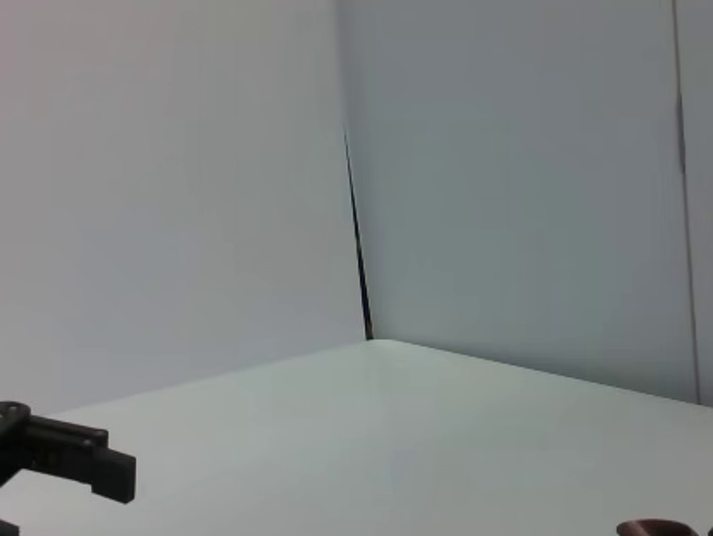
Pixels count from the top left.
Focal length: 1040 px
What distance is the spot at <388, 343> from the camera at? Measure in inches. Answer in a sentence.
The spot at <388, 343> sits 39.3 inches from the camera.
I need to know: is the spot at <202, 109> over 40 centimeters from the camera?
yes
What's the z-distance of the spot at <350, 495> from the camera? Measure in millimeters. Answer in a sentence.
The spot at <350, 495> appears at a camera distance of 590 millimeters.
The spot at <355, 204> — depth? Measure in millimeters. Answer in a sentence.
Relative to the camera, the spot at <355, 204> sits at a depth of 1007 millimeters.
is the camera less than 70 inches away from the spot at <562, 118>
yes
